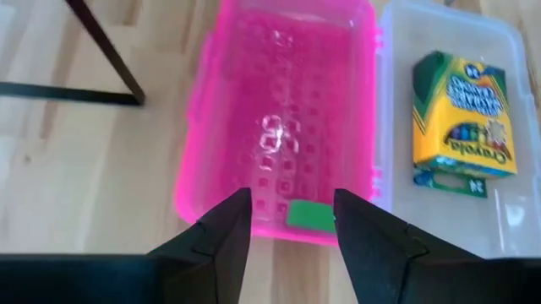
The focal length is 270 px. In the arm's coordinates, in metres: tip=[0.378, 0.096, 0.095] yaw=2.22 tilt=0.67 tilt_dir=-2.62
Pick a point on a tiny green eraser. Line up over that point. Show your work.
Tiny green eraser: at (308, 214)
Spot straight below the gripper: (273, 222)
Error right in the picture: about 0.026 m
Error up in the picture: about 0.004 m
Picture right, in the arm's axes = (cos(yaw), sin(yaw)) = (cos(2.22), sin(2.22)) = (-0.605, 0.797)
Picture up, in the arm's axes = (-sin(yaw), cos(yaw)) = (-0.797, -0.605)
Move = error right * picture right + error up * picture up = 0.026 * (-0.605, 0.797) + 0.004 * (-0.797, -0.605) = (-0.019, 0.018) m
Target = tip + move = (0.378, 0.096) + (-0.019, 0.018) = (0.359, 0.114) m
Length of the move = sqrt((-0.019)^2 + 0.018^2) = 0.026 m
Already lined up (within 0.02 m)? 0.026 >= 0.02, so no
